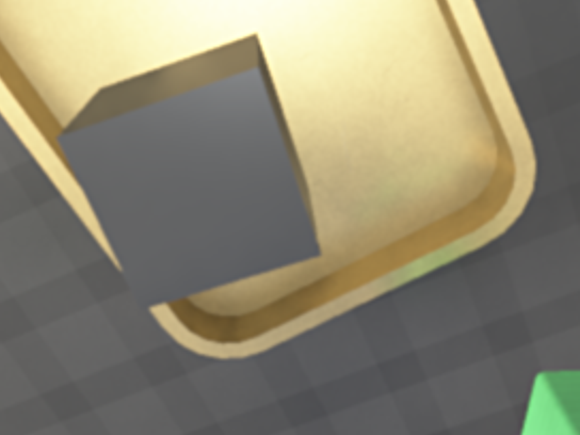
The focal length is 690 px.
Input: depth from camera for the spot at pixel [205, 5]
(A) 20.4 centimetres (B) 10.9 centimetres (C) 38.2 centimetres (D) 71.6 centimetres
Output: B
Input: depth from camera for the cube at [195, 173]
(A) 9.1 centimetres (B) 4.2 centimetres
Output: A
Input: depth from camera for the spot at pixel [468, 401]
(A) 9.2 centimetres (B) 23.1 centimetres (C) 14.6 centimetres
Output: C
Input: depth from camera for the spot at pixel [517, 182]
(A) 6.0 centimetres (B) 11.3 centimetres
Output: B
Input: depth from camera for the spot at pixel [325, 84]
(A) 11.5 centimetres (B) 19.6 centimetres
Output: A
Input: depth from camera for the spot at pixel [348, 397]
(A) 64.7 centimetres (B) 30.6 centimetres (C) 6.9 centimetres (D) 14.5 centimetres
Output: D
